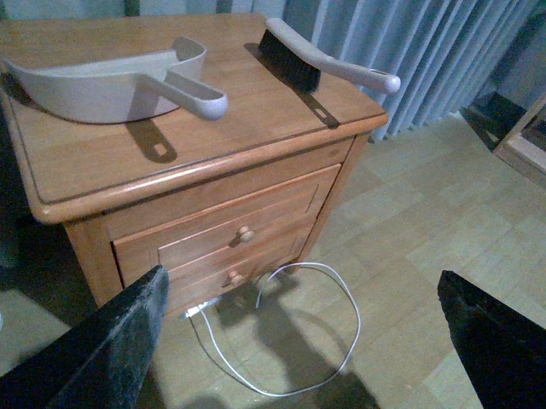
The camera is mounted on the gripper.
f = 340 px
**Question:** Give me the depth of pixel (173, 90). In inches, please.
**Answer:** 11.8 in.

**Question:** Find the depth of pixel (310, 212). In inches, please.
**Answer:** 25.8 in.

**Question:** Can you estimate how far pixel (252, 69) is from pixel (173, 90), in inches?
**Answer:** 10.6 in.

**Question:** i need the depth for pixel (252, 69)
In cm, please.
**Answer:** 53.7 cm.

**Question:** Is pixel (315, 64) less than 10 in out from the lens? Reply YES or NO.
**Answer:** NO.

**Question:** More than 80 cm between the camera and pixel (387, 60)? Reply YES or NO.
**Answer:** YES.

